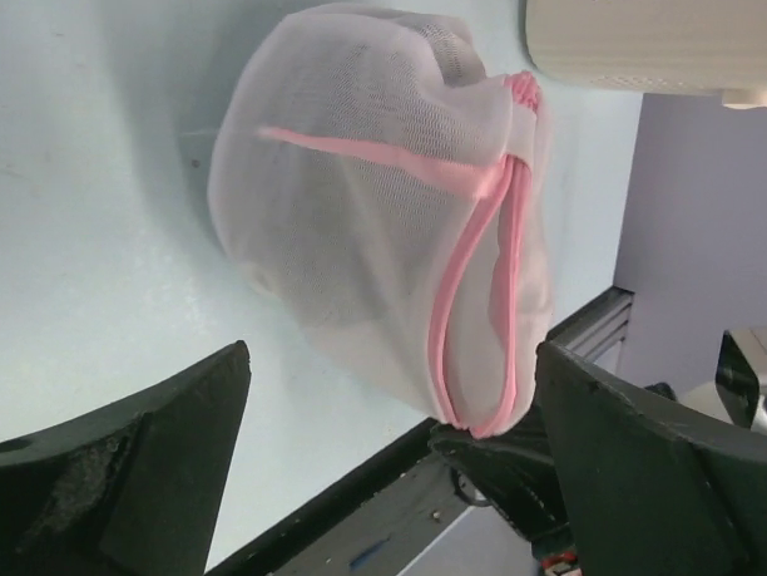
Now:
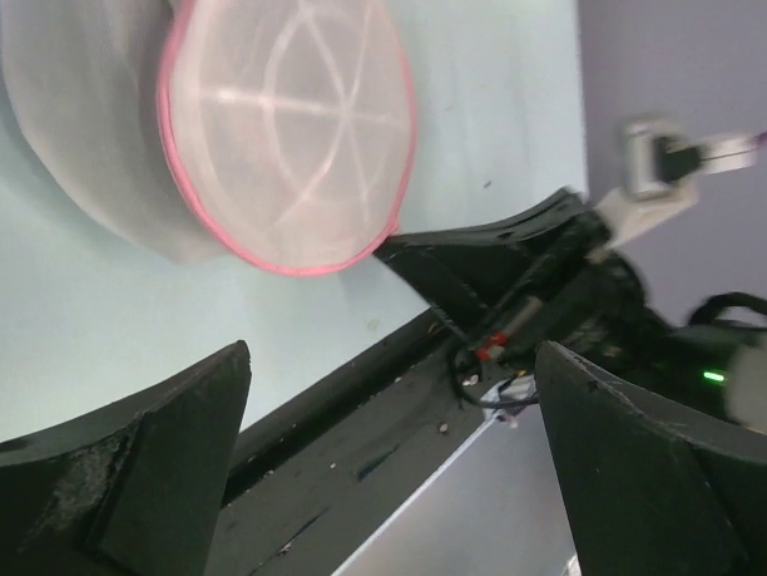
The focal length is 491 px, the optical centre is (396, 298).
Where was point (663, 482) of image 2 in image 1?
on the gripper
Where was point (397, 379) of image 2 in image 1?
[403, 474]
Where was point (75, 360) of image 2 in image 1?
hidden
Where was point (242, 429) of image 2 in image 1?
[251, 539]
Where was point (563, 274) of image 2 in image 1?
hidden
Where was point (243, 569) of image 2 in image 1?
out of view
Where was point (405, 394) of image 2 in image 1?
[407, 487]
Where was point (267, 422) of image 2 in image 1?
[275, 528]
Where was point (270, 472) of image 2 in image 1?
[269, 575]
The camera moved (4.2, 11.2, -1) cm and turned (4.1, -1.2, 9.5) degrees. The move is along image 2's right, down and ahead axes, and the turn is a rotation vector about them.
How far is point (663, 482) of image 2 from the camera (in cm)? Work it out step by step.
Same point in image 1: it moves with the camera, so can't triangulate
Depth by eye ≈ 7.9 cm
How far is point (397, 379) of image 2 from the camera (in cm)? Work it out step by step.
Same point in image 1: (403, 474)
Lens distortion: small
With the camera's turn undone = (403, 474) rotated by (-4.1, 1.2, -9.5) degrees = (446, 510)
Shift in y = 510 - 379 = 131 px
Pixels from centre = 510 - 298 = 212 px
Depth = (focal length × move down - pixels from centre × move ahead) / shift = (491 × 11.2 - 212 × (-1)) / 131 = (5499.2 - (-212)) / 131 = 5711.2 / 131 = 43.6 cm
